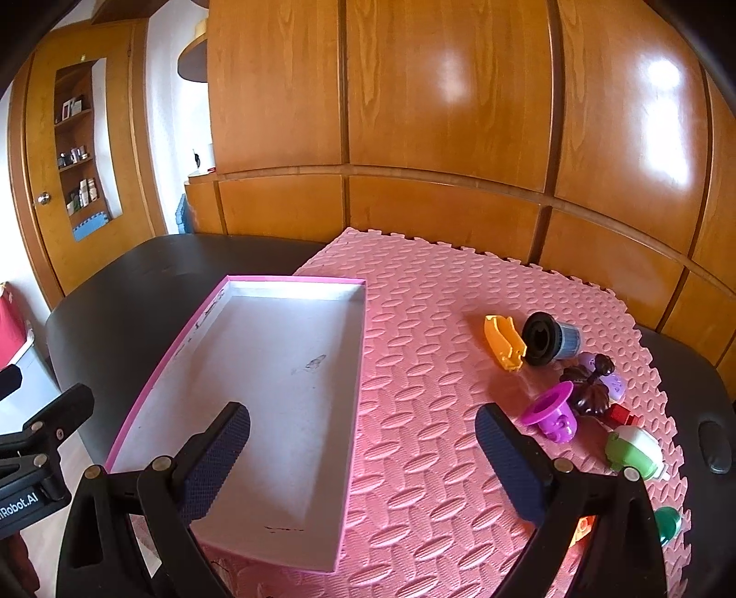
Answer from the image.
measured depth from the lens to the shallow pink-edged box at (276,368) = 264 mm
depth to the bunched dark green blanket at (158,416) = no bunched dark green blanket in view
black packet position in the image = not in this picture
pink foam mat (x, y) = (423,350)
